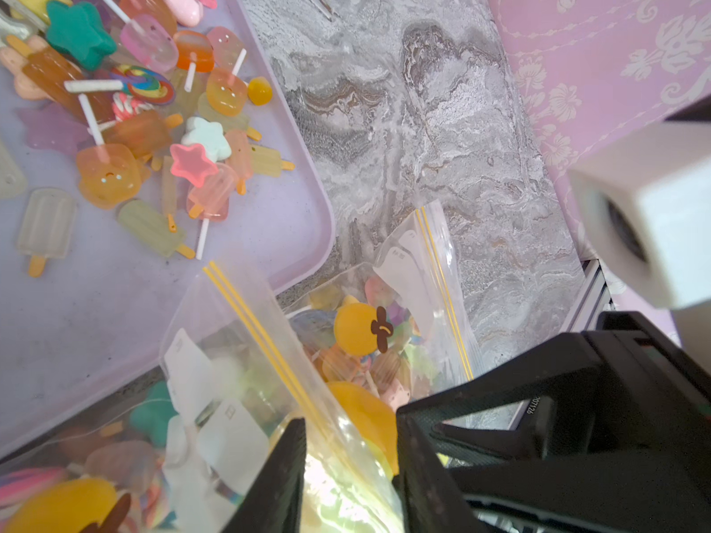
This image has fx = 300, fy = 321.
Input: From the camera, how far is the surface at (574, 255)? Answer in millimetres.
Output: The depth is 452 millimetres.
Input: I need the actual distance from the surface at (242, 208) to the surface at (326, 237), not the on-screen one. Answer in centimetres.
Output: Roughly 5.3 centimetres.
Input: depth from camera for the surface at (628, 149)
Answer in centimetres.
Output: 6.8 centimetres or so.
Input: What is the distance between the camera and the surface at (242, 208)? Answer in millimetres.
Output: I'd say 172 millimetres.
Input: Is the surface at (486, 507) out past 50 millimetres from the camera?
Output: Yes.
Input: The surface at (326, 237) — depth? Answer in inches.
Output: Roughly 7.6 inches from the viewpoint.
